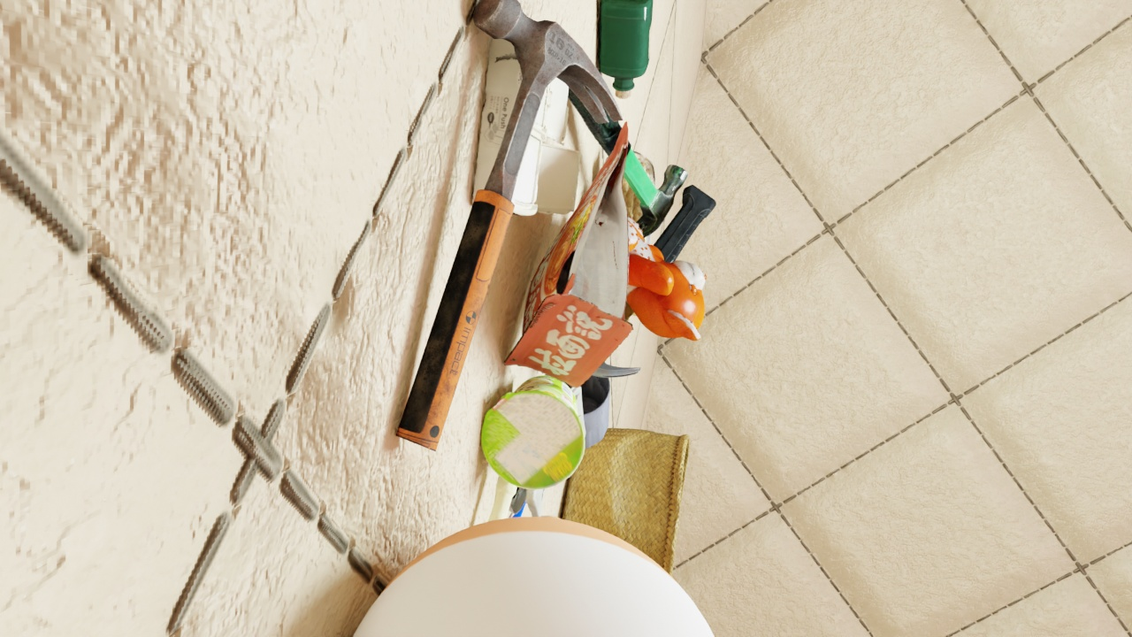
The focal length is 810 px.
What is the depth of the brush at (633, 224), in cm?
118.7
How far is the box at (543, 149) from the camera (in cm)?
69.6
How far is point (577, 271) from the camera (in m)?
0.755
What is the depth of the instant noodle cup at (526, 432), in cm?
81.2
